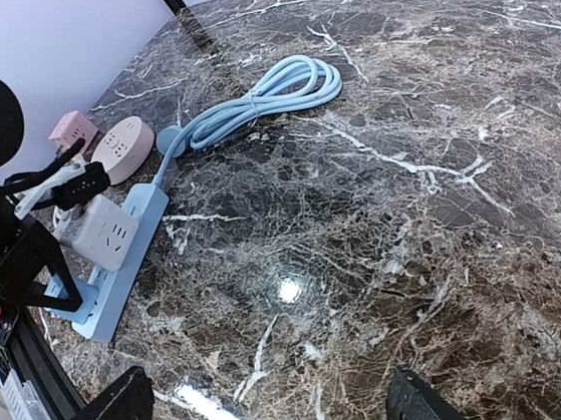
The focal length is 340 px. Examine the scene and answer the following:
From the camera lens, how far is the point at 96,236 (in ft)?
0.900

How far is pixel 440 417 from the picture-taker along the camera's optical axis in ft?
0.209

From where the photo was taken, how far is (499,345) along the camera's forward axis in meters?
0.172

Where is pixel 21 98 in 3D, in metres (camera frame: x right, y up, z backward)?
(-0.532, 0.233, -0.545)

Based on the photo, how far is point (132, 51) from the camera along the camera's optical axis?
2.396 feet

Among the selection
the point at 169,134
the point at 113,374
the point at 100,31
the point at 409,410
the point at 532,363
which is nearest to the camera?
the point at 409,410

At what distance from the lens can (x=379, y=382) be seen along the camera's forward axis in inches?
7.57

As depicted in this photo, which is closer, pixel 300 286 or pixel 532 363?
pixel 532 363

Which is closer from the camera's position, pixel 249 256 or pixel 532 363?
pixel 532 363

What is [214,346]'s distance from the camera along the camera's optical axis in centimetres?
25.2

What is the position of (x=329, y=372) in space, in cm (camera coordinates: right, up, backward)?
(3.3, -10.7, -20.9)

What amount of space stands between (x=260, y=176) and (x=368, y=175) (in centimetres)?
10.3

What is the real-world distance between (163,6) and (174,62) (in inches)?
13.96

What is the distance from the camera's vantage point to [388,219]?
0.814 ft

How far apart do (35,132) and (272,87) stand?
1.843 feet

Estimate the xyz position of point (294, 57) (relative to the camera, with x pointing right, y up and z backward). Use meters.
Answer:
(0.015, 0.158, -0.334)

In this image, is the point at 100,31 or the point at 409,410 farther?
the point at 100,31

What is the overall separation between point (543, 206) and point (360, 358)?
16.9 cm

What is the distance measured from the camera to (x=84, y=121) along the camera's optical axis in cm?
52.5

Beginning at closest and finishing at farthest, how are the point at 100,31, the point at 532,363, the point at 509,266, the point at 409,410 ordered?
the point at 409,410 → the point at 532,363 → the point at 509,266 → the point at 100,31

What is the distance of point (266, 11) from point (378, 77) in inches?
11.88

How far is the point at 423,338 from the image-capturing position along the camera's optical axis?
0.196m

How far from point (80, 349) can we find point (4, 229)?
176 millimetres
